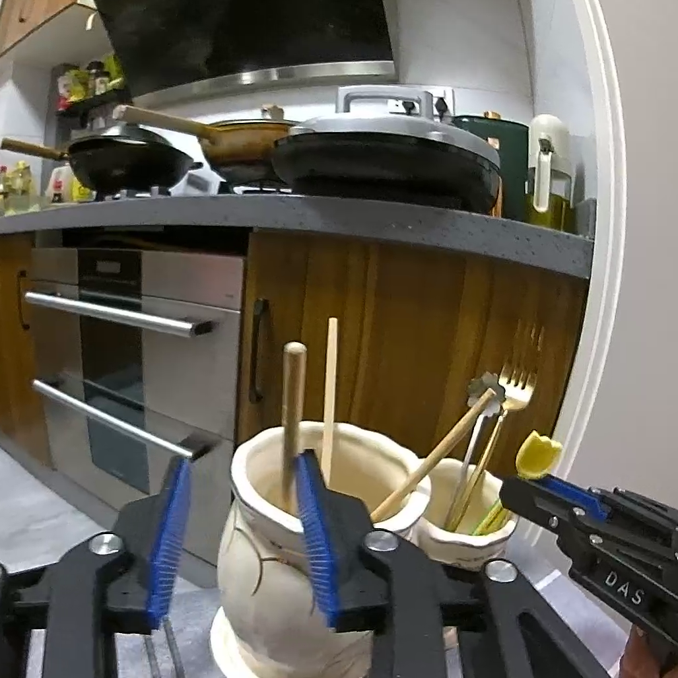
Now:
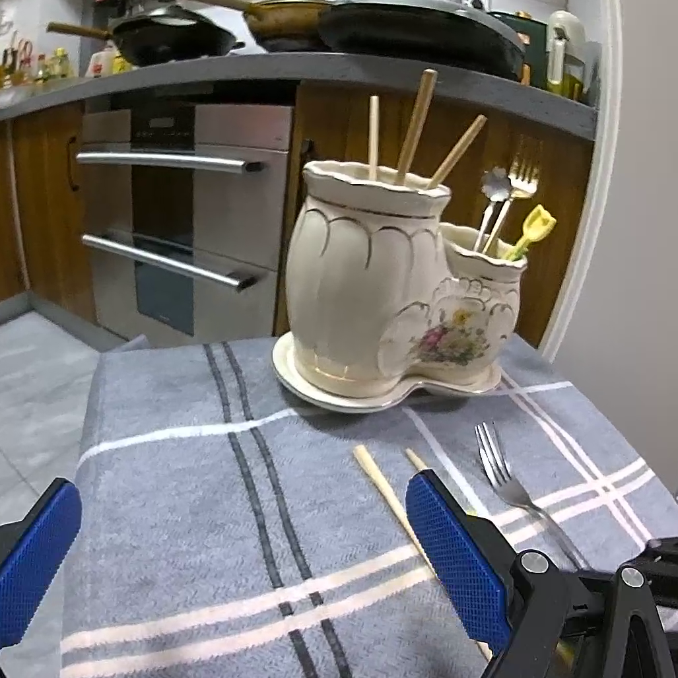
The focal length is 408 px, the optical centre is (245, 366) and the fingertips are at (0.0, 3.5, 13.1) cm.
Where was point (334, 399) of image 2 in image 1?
out of view
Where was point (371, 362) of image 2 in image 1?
[319, 671]
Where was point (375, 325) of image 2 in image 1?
[322, 654]
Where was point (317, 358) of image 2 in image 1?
[258, 655]
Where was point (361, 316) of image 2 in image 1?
[305, 645]
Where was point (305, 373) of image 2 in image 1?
[247, 662]
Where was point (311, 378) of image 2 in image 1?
[254, 668]
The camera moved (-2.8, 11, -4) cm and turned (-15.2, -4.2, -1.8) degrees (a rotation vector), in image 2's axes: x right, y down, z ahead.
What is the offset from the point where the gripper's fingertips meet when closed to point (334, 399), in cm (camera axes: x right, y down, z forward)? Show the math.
In image 1: out of view, so can't triangulate
Estimated depth ≈ 24.7 cm
Right of the camera = (x - centre x) · depth / focal length = (334 - 245) · 24.7 / 408 = 5.4 cm
Down from the camera = (y - centre y) · depth / focal length = (399 - 366) · 24.7 / 408 = 2.0 cm
Offset = (right, down, depth) - fingertips = (5.4, 2.0, 24.7) - (0.0, 3.5, 13.1) = (5.4, -1.5, 11.6) cm
If I closed now, would that point be between the fingertips? no
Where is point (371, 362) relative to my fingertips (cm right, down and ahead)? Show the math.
In image 1: (319, 671)
Lens distortion: too large to triangulate
Estimated depth ≈ 23.1 cm
Right of the camera ≈ 7.4 cm
Down from the camera ≈ -0.2 cm
Offset = (right, down, depth) - fingertips = (7.4, -0.2, 23.1) - (0.0, 3.5, 13.1) = (7.4, -3.7, 10.0) cm
If I closed now, would that point be between the fingertips? no
